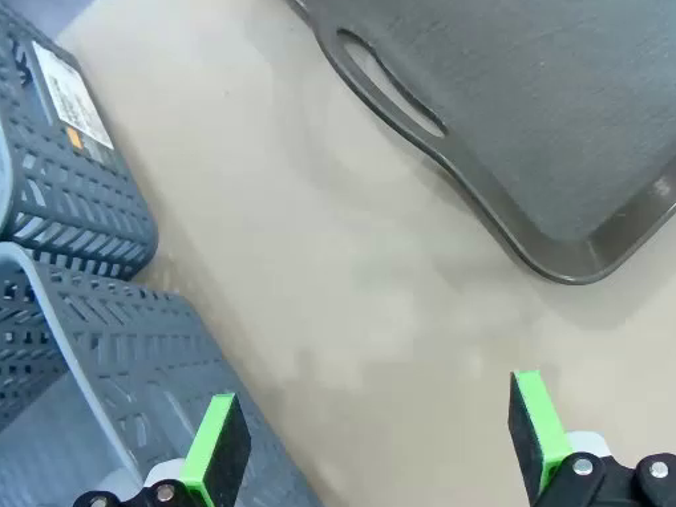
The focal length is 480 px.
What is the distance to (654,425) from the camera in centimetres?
20.8

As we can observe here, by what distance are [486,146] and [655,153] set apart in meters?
0.097

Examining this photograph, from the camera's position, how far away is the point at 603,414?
0.706 ft

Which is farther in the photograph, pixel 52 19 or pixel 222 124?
pixel 52 19

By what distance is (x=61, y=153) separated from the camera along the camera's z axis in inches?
8.18

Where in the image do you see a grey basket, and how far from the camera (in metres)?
(64,161), 0.207 metres

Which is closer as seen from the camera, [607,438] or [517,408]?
[517,408]

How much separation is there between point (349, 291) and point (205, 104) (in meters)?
0.147

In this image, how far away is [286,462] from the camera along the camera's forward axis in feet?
0.779

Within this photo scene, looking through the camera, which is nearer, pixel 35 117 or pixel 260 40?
pixel 35 117

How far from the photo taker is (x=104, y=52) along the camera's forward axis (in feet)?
1.016

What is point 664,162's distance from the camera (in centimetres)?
21.7

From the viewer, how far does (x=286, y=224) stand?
0.863 ft

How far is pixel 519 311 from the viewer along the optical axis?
0.231 m

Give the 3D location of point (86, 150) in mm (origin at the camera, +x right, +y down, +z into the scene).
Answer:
(-139, -58, 239)

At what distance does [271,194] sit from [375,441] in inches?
5.74

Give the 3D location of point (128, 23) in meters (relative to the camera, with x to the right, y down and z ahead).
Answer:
(-0.155, -0.172, 0.308)

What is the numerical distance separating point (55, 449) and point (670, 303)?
39.2 cm
